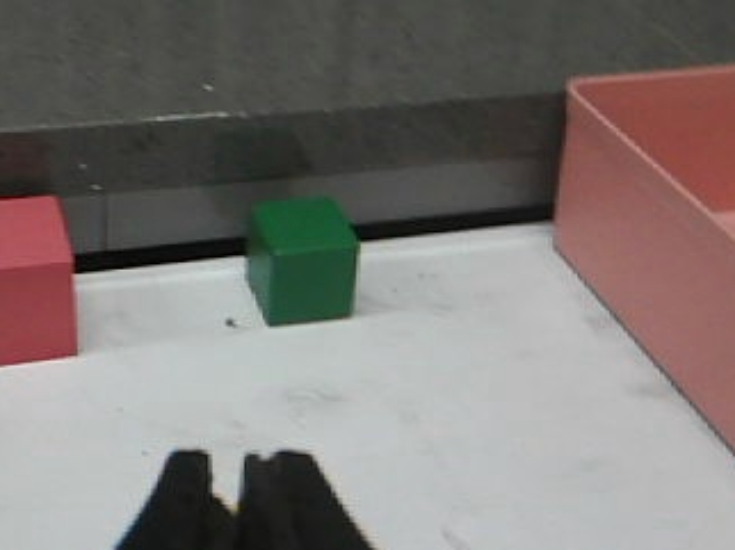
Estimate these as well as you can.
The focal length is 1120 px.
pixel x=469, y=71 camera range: 66.1 centimetres
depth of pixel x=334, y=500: 10.9 centimetres
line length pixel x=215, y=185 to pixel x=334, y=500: 52.4 centimetres
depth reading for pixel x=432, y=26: 70.8 centimetres
